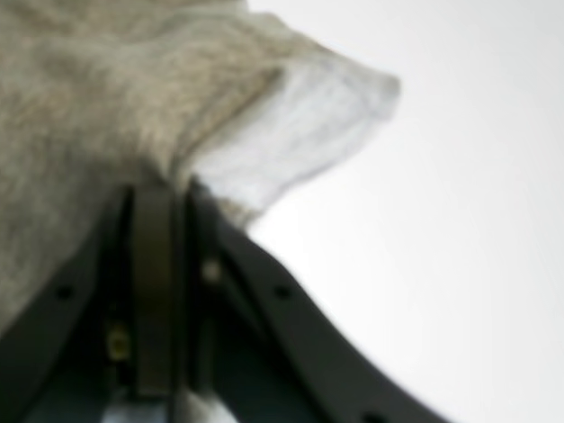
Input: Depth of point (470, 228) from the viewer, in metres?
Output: About 0.228 metres from the camera.
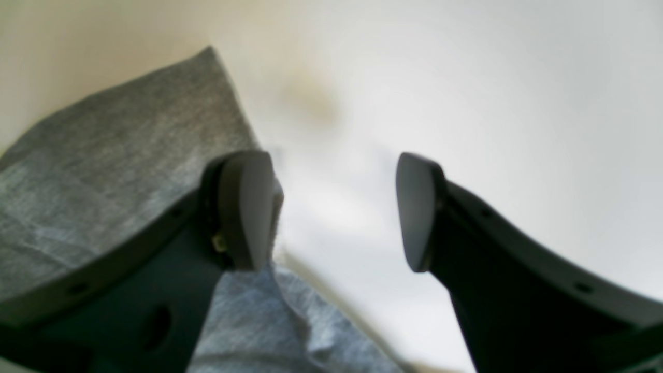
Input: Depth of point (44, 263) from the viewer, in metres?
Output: About 0.146 metres from the camera.
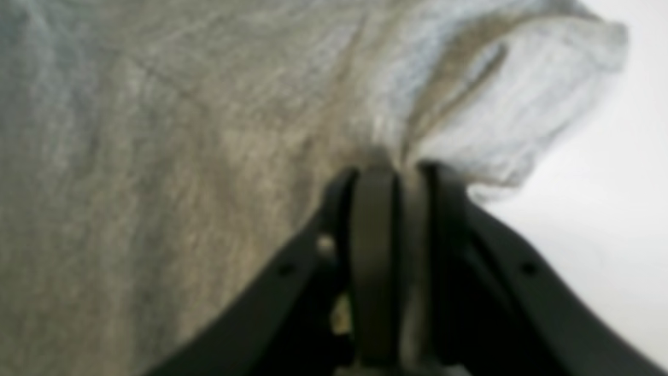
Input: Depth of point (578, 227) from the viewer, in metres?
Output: About 0.098 metres from the camera.
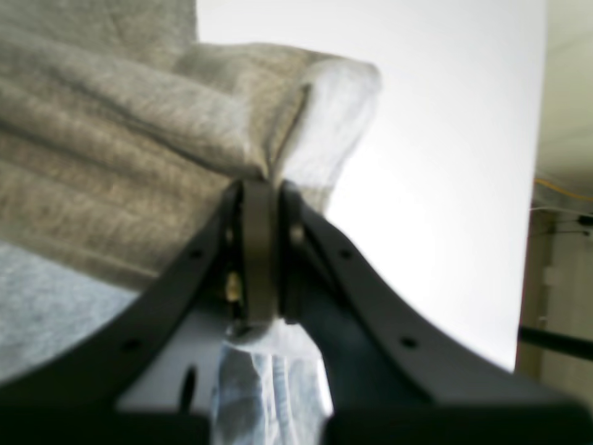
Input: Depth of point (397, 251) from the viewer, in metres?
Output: About 0.248 metres from the camera.
